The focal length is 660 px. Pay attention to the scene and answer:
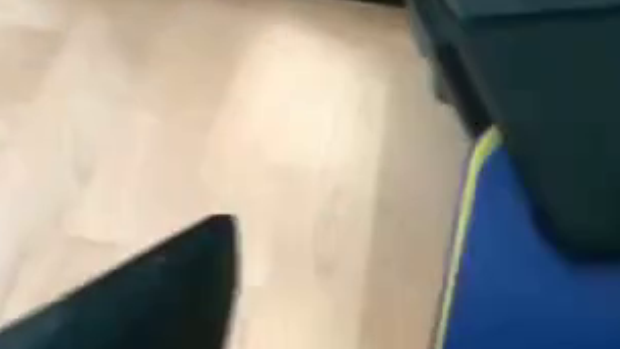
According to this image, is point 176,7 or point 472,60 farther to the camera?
point 176,7

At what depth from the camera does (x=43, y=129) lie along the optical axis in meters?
0.349

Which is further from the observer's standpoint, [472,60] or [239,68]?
[239,68]

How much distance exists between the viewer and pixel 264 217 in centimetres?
32.3

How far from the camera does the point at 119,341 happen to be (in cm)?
7.2

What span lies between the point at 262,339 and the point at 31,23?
23.3 cm

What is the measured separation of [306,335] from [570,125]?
0.713 ft

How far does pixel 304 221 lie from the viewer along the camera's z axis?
0.321m

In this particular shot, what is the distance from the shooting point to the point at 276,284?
0.993 feet

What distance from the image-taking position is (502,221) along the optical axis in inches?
3.69

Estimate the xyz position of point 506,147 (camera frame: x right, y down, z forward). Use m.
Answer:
(0.029, -0.004, 0.094)

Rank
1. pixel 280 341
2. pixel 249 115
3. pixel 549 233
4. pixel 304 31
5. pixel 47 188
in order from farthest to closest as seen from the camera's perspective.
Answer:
pixel 304 31, pixel 249 115, pixel 47 188, pixel 280 341, pixel 549 233

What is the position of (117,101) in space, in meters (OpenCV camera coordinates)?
(-0.101, -0.039, 0.361)

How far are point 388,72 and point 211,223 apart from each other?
28.6 centimetres

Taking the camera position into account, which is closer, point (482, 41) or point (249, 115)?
point (482, 41)

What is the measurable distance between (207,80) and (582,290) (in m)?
0.305

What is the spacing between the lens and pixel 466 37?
0.309ft

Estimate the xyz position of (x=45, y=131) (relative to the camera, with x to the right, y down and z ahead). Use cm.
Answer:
(-13.2, -2.2, 34.8)

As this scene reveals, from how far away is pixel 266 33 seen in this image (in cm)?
39.2

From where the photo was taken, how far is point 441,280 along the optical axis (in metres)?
0.304

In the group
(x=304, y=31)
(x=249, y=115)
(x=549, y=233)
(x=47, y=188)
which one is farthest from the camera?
(x=304, y=31)

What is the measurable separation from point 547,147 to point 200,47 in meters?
0.317

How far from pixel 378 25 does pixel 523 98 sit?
1.043ft
